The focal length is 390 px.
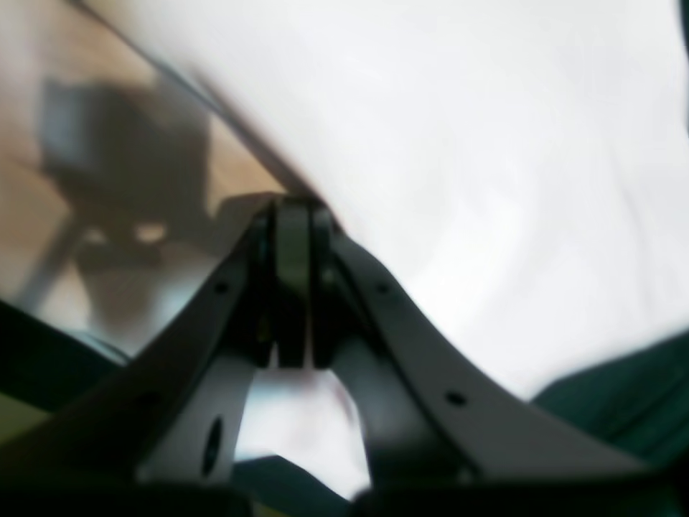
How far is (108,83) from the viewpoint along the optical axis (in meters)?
0.099

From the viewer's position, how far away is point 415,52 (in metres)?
0.119

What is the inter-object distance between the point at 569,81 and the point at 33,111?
6.49 inches

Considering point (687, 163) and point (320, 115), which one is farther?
point (687, 163)

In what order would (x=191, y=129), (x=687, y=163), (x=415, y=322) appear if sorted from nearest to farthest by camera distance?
(x=415, y=322)
(x=191, y=129)
(x=687, y=163)

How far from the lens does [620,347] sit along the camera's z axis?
20.8 cm

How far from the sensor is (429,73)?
123mm

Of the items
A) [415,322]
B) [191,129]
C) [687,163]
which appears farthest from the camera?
[687,163]

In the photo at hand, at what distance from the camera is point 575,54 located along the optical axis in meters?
0.135

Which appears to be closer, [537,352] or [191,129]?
[191,129]

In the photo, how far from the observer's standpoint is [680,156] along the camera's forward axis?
0.170m

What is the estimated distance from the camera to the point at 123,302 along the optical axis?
0.133 meters

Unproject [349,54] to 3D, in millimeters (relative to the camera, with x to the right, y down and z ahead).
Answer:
(1, -59, 114)

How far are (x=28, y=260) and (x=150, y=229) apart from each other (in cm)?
4.4

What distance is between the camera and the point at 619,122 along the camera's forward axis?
0.493 ft

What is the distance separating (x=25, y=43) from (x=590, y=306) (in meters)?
0.229

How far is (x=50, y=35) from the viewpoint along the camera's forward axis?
0.096 metres

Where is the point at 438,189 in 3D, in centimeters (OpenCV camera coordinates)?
(3.2, -2.4, 14.1)

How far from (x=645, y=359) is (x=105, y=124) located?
0.276 meters

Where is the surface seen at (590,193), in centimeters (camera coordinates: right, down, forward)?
(9.2, -2.5, 16.0)

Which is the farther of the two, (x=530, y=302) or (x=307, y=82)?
(x=530, y=302)

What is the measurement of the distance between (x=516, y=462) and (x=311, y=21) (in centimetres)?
11.5

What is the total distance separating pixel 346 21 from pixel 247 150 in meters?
0.046
